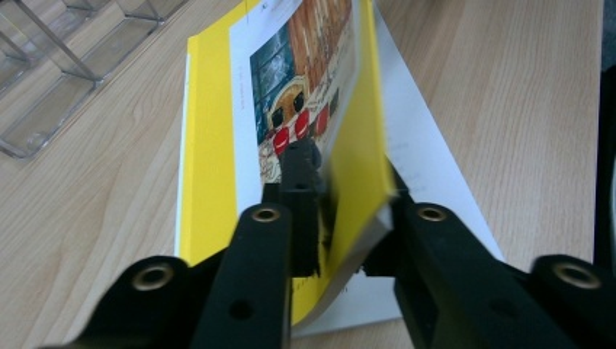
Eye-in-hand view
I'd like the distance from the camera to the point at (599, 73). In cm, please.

I'd say 18.1 cm.

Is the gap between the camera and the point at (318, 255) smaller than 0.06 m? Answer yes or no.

No

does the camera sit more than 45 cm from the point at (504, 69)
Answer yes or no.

No

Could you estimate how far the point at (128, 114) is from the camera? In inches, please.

9.3 in or so.

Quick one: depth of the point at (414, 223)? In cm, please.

The depth is 7.3 cm.

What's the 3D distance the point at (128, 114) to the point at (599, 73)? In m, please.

My estimate is 0.309 m.

